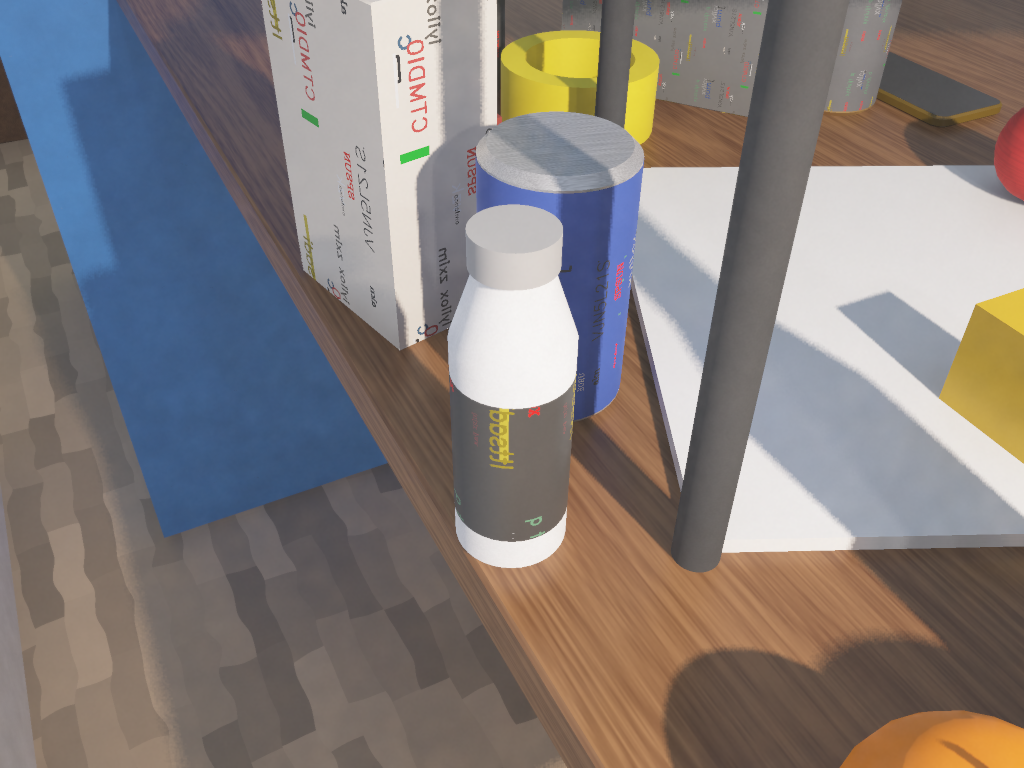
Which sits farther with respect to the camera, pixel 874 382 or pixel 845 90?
pixel 845 90

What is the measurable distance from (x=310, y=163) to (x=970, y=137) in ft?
1.555

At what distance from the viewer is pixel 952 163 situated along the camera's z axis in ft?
2.050

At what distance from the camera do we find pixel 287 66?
42.8cm

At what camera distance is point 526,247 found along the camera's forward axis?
0.908 ft

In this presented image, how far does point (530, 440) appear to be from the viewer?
31.3 cm

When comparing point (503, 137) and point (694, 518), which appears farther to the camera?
point (503, 137)

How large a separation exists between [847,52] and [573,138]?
1.246 ft

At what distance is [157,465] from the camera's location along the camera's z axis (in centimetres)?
134.6

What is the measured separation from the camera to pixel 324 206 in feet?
1.504

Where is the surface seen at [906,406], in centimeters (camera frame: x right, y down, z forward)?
(17.7, 1.0, 41.8)

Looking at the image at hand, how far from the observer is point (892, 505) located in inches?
14.60

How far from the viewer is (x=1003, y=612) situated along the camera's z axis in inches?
13.39

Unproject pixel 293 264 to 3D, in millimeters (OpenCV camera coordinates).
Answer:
(-122, -67, 519)

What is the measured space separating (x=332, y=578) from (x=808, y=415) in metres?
1.079

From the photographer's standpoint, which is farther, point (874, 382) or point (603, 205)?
point (874, 382)

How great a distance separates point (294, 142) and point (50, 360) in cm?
153.1
